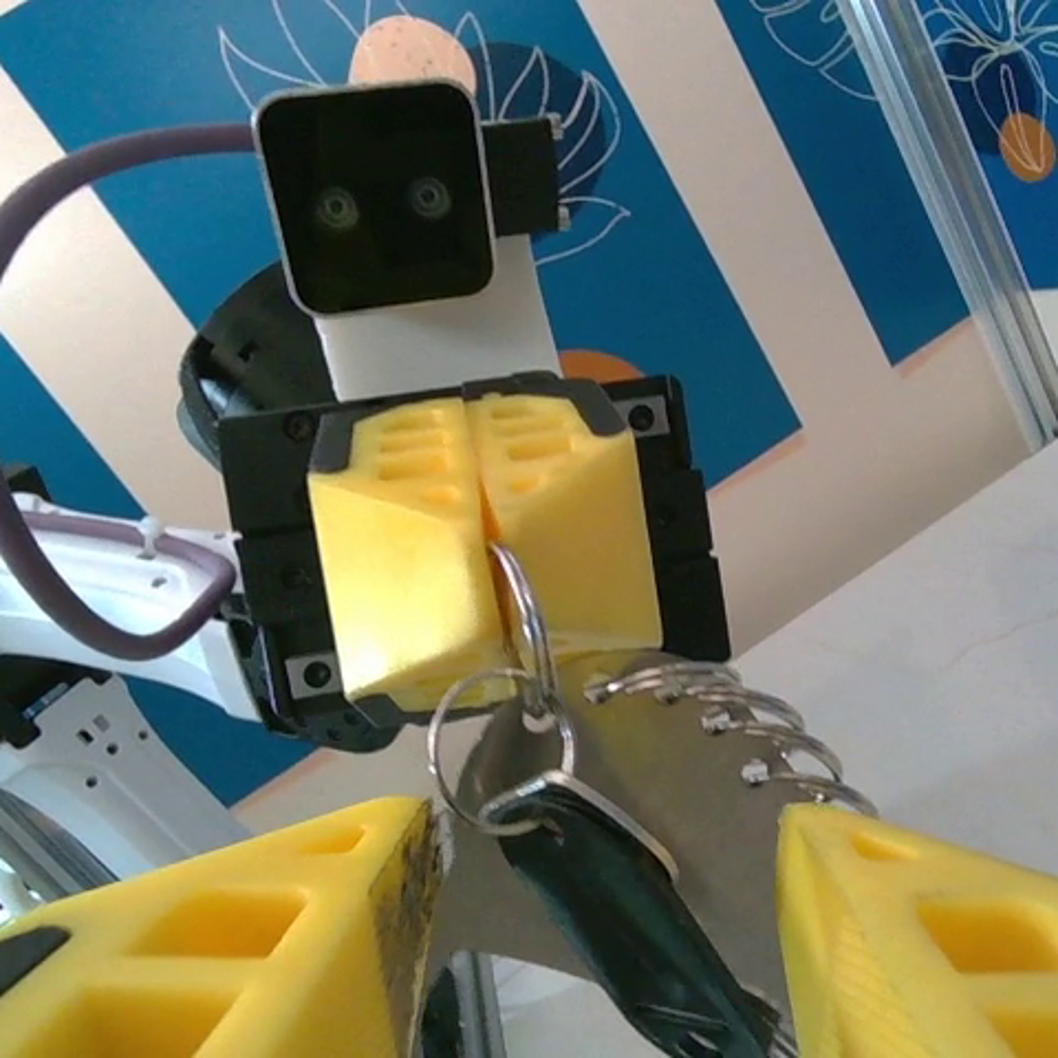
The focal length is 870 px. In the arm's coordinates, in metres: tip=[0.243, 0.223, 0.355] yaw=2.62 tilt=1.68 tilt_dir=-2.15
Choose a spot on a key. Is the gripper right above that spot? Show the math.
Key: pixel (602, 876)
Spot straight below the gripper: (713, 991)
Offset right in the picture ≈ -0.005 m
Offset up in the picture ≈ 0.007 m
Picture right, in the arm's axes = (cos(yaw), sin(yaw)) = (cos(2.62), sin(2.62)) = (-0.867, 0.498)
Picture up, in the arm's axes = (-sin(yaw), cos(yaw)) = (-0.498, -0.867)
Move = offset right × picture right + offset up × picture up = -0.005 × (-0.867, 0.498) + 0.007 × (-0.498, -0.867) = (0.001, -0.009) m
Target = tip + move = (0.243, 0.223) + (0.001, -0.009) = (0.244, 0.214) m
Distance to move = √(0.001² + (-0.009)²) = 0.009 m
Lined up (within 0.02 m)? 0.009 < 0.02, so yes
